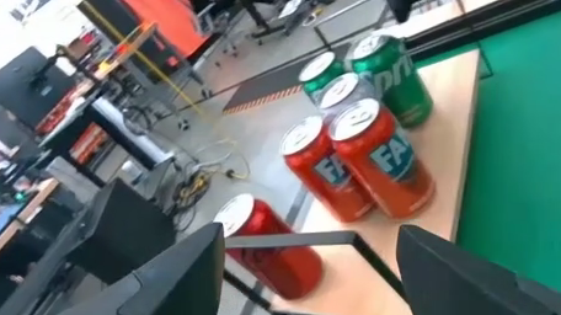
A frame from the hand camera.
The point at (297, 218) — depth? 79.9 inches
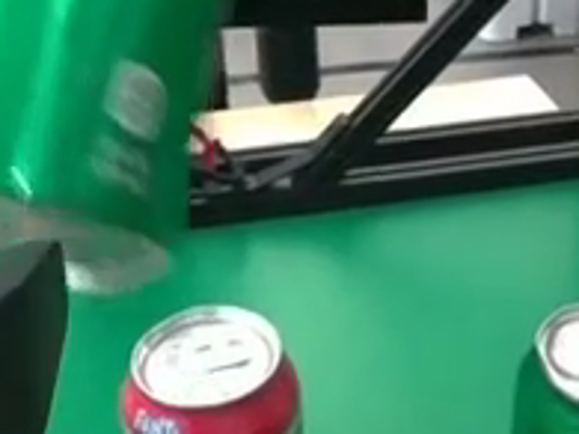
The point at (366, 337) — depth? 21.8 inches
